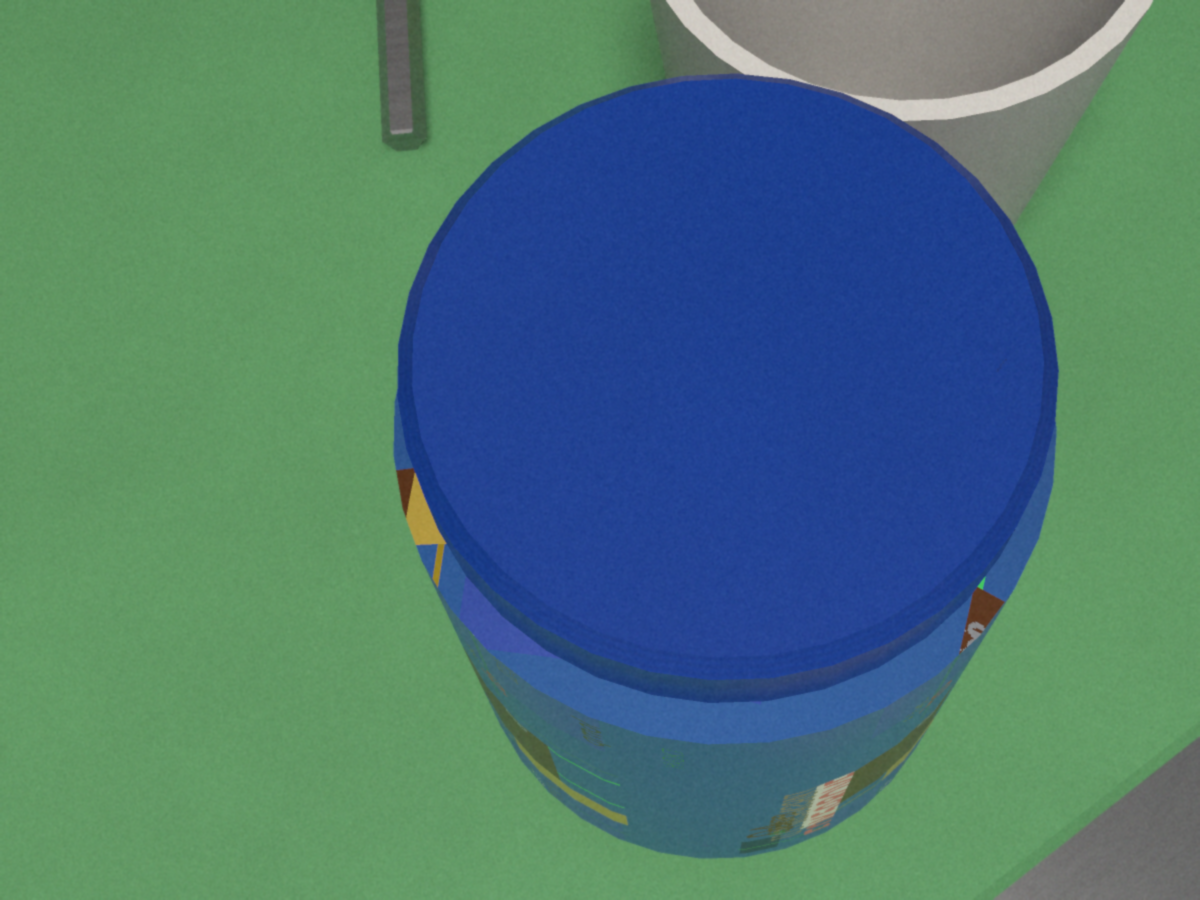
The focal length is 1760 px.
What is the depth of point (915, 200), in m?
0.203
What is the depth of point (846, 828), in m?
0.298
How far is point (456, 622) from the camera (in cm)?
21.7
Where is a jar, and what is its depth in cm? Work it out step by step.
Pixel: (724, 449)
Edge pixels: (418, 269), (992, 624)
Apparent size = sqrt((992 - 418)**2 + (624 - 269)**2) = 675 px
True size ~ 7.8 cm
Depth = focal length * true size / apparent size = 1760 * 7.8 / 675 = 20.3 cm
